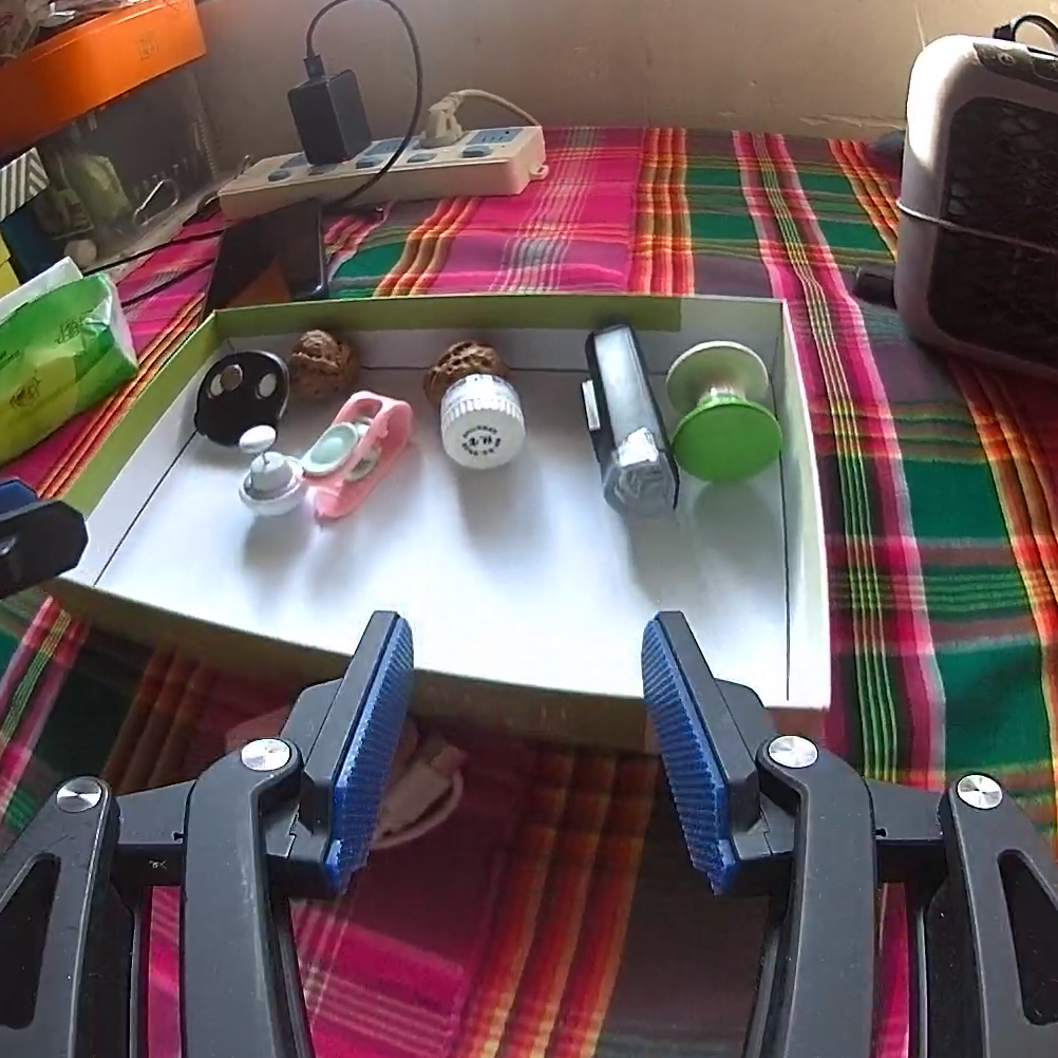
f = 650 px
Query: If you spun the picture half a turn, which of the black disc or the grey heater would sit lower in the frame?
Result: The grey heater
Query: Which half of the photo, right or left, would you crop off to get rid of the grey heater?
Result: Right
Query: If a robot cleared objects in order of distance from the camera, nearest first, would the black disc be cleared before the grey heater?
Result: No
Query: To turn away from the grey heater, should the wrist camera pan right or left?
Result: Left
Query: If a robot mixed up left and right and fetched what it thought was the left one of the green spool and the pink clip in this image, which would it bring, the green spool or the pink clip?
Result: The green spool
Query: Were the wrist camera rolled upside down about its lens axis, would the black bar show up to the right or left of the black disc?
Result: Left
